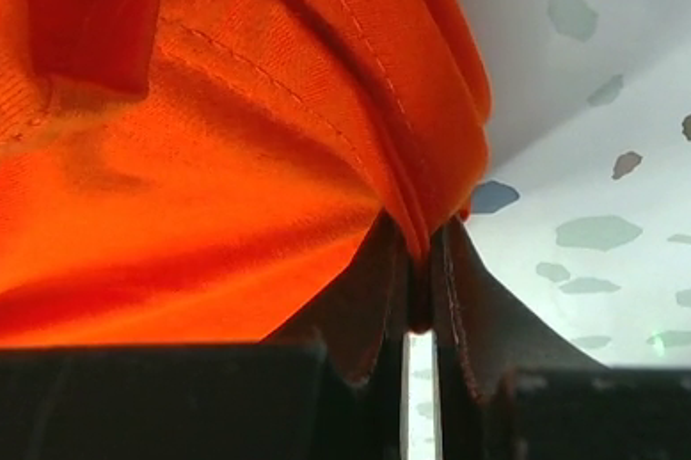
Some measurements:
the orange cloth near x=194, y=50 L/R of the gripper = Left.
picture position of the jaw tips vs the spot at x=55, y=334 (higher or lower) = Higher.
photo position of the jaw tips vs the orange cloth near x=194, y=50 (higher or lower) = Lower.
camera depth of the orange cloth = 11 centimetres.
